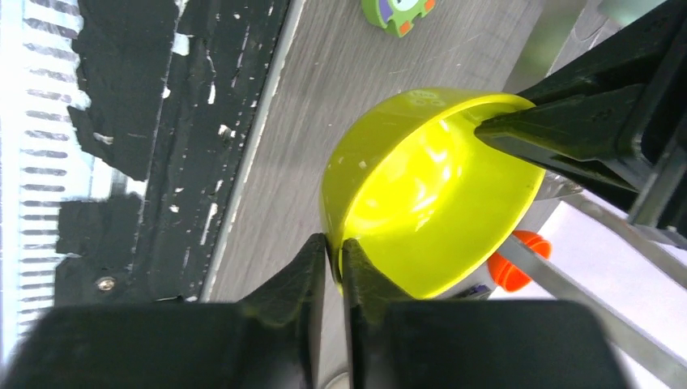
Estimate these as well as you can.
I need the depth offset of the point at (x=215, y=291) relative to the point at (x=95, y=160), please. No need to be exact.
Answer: About 12 cm further away.
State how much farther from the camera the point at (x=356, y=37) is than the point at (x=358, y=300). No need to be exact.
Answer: 18 cm farther.
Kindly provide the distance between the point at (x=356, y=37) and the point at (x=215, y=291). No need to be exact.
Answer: Close to 25 cm.
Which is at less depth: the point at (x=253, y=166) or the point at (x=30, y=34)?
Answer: The point at (x=30, y=34), by the look of it.
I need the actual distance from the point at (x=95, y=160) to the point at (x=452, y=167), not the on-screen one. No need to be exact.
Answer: I get 21 cm.
